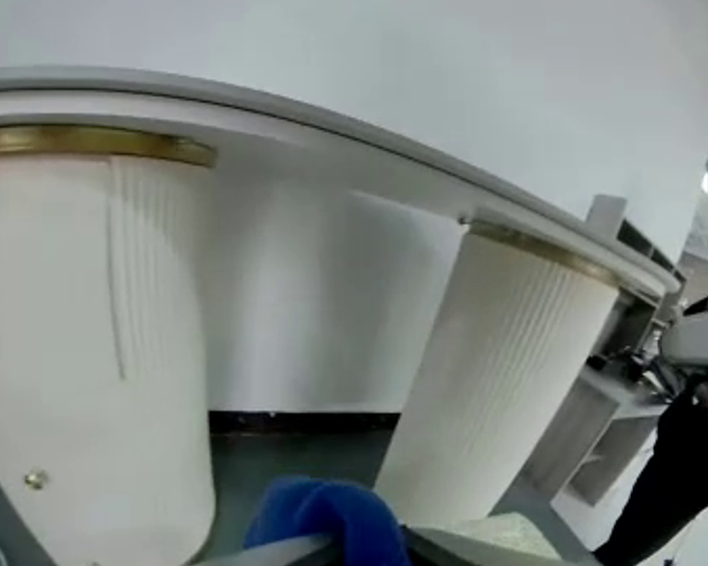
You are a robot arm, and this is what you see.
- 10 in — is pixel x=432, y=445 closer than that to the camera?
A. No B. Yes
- A
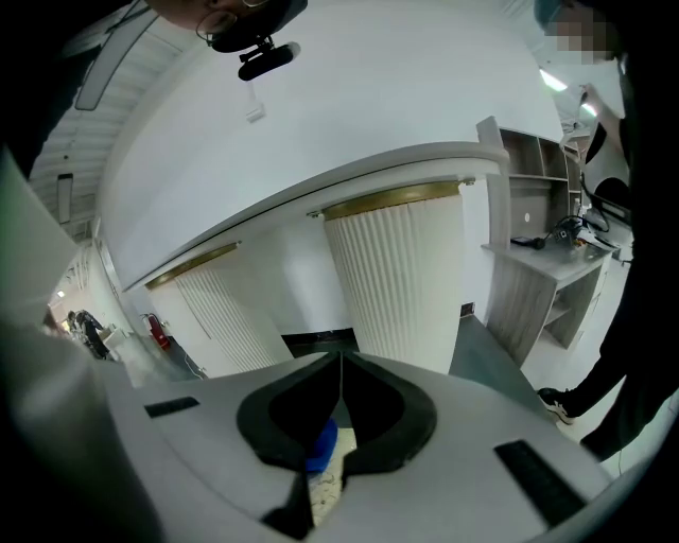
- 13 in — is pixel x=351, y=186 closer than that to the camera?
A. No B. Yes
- B
